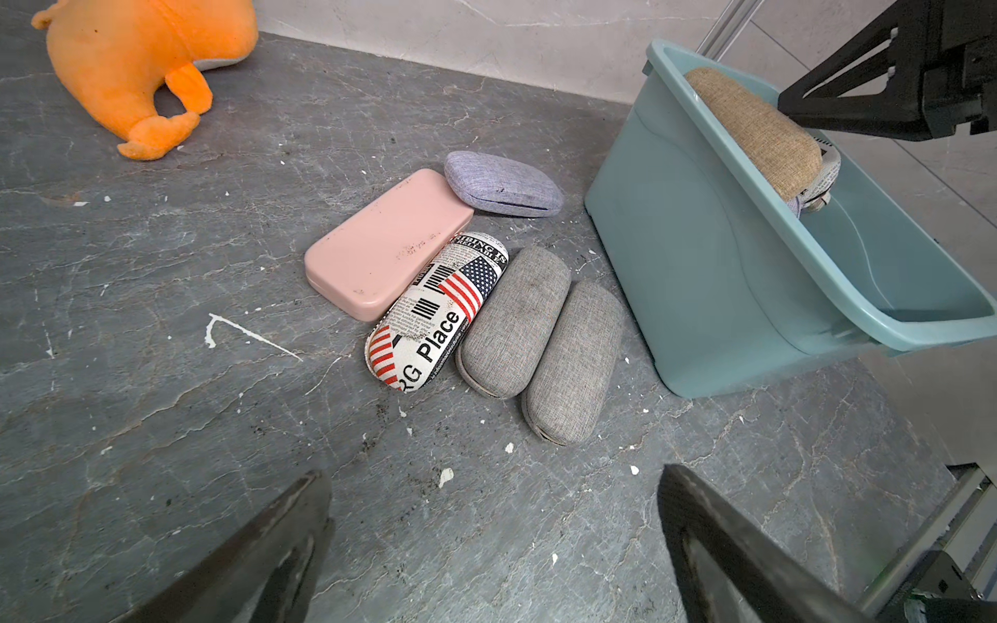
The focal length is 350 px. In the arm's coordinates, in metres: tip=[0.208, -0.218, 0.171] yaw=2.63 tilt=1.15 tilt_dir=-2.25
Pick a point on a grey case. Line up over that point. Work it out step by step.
Grey case: pixel (500, 351)
Where the gripper would land: (409, 544)
Error right in the picture: about 0.046 m
Error up in the picture: about 0.115 m
Picture right, in the arm's axes = (cos(yaw), sin(yaw)) = (cos(2.63), sin(2.63)) = (-0.872, 0.490)
Picture up, in the arm's axes = (-sin(yaw), cos(yaw)) = (-0.490, -0.872)
Move = error right * picture right + error up * picture up = 0.046 * (-0.872, 0.490) + 0.115 * (-0.490, -0.872) = (-0.096, -0.078) m
New position = tip + move = (0.208, -0.218) + (-0.096, -0.078) = (0.112, -0.296) m
Length of the move = sqrt((-0.096)^2 + (-0.078)^2) = 0.124 m
Lined up before the move (within 0.02 m)? 0.124 >= 0.02, so no
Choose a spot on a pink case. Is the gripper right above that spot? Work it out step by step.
Pink case: pixel (368, 258)
Where the gripper would land: (409, 544)
Error right in the picture: about -0.063 m
Error up in the picture: about 0.174 m
Picture right, in the arm's axes = (cos(yaw), sin(yaw)) = (cos(2.63), sin(2.63)) = (-0.872, 0.490)
Picture up, in the arm's axes = (-sin(yaw), cos(yaw)) = (-0.490, -0.872)
Move = error right * picture right + error up * picture up = -0.063 * (-0.872, 0.490) + 0.174 * (-0.490, -0.872) = (-0.030, -0.183) m
New position = tip + move = (0.208, -0.218) + (-0.030, -0.183) = (0.178, -0.401) m
Length of the move = sqrt((-0.030)^2 + (-0.183)^2) = 0.185 m
Lined up (within 0.02 m)? 0.185 >= 0.02, so no
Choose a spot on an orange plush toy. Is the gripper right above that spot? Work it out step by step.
Orange plush toy: pixel (122, 46)
Where the gripper would land: (409, 544)
Error right in the picture: about -0.285 m
Error up in the picture: about 0.306 m
Picture right, in the arm's axes = (cos(yaw), sin(yaw)) = (cos(2.63), sin(2.63)) = (-0.872, 0.490)
Picture up, in the arm's axes = (-sin(yaw), cos(yaw)) = (-0.490, -0.872)
Move = error right * picture right + error up * picture up = -0.285 * (-0.872, 0.490) + 0.306 * (-0.490, -0.872) = (0.099, -0.406) m
New position = tip + move = (0.208, -0.218) + (0.099, -0.406) = (0.307, -0.624) m
Length of the move = sqrt(0.099^2 + (-0.406)^2) = 0.418 m
Lined up (within 0.02 m)? 0.418 >= 0.02, so no
